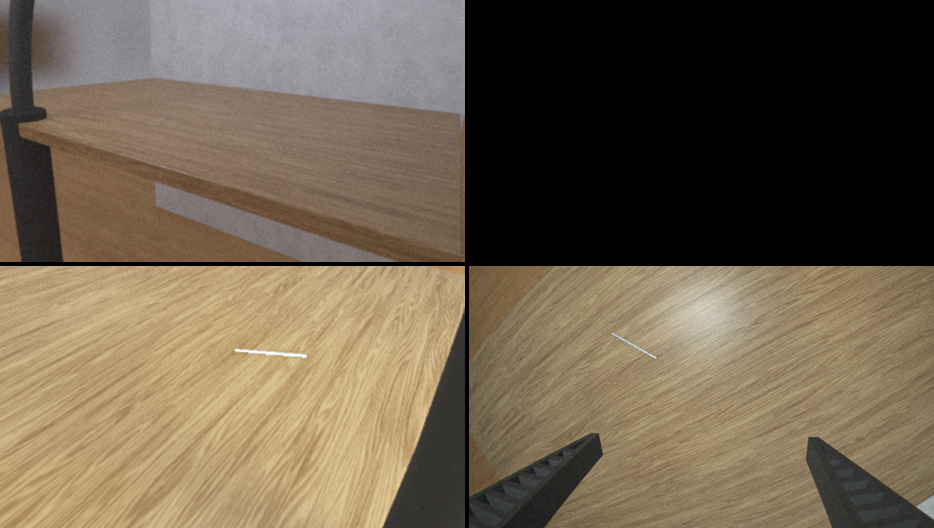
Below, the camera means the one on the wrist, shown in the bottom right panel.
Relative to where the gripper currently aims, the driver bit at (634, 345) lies 14.2 cm left and 1.5 cm up.
